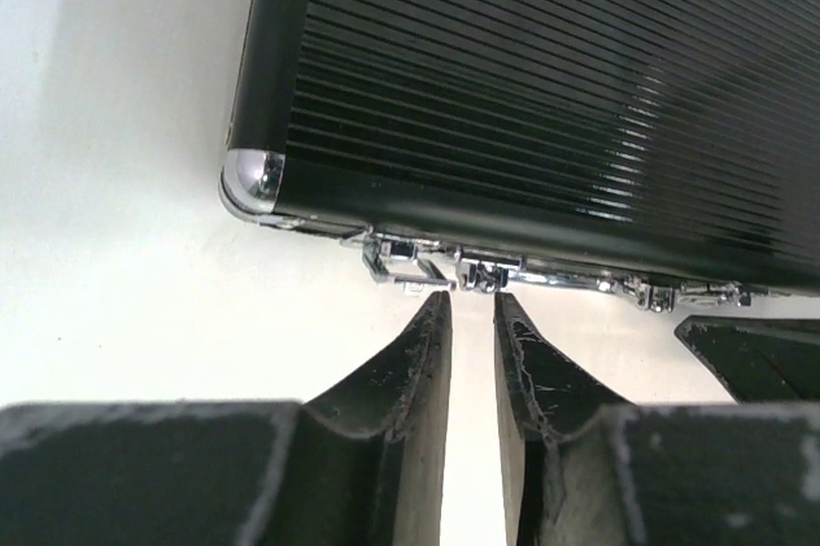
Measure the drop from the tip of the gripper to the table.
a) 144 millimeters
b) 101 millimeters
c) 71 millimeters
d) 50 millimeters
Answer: b)
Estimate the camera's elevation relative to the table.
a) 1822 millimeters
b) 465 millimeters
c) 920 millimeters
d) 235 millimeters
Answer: d)
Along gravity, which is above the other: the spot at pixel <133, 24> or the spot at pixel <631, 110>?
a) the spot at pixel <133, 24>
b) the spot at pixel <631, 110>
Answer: b)
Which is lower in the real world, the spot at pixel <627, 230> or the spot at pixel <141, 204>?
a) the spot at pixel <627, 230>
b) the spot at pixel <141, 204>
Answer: b)
